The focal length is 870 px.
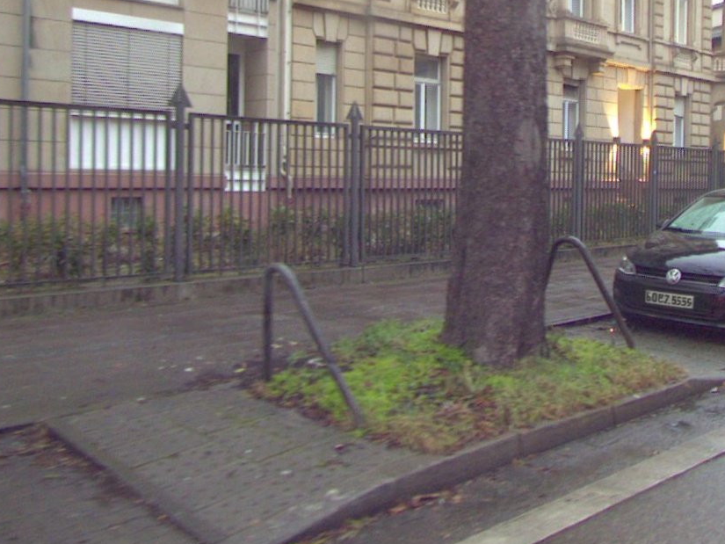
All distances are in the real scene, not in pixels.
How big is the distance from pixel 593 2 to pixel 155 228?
61.9ft

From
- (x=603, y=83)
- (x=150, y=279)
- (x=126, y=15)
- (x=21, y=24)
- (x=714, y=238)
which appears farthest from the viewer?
(x=603, y=83)

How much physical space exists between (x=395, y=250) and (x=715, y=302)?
619 centimetres

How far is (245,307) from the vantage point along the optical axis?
8.90 m

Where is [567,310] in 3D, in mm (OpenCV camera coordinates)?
(2170, 383, 9306)

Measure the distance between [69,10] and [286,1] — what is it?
15.0ft

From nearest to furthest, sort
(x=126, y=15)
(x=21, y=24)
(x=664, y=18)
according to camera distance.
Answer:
(x=21, y=24) < (x=126, y=15) < (x=664, y=18)

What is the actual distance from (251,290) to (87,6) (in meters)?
7.18

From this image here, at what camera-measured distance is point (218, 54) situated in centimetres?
1619

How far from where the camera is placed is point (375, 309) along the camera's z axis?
29.1 ft

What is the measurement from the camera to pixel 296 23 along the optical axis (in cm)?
1743

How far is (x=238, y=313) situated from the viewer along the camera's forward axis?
852cm

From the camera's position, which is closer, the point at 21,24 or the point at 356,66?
the point at 21,24

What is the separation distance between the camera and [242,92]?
17571mm

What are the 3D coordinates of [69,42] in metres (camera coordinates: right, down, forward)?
(-4.87, -3.66, 14.24)

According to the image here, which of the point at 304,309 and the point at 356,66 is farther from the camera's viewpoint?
the point at 356,66

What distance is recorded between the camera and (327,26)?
1795 centimetres

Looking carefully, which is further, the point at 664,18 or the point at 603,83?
the point at 664,18

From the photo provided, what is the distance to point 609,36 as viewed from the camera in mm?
24837

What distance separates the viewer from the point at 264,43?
17.0 meters

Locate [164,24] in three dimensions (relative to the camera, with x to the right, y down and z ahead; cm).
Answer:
(-357, -429, 1538)

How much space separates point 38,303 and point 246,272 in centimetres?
242

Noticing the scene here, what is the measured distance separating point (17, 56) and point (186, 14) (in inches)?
129
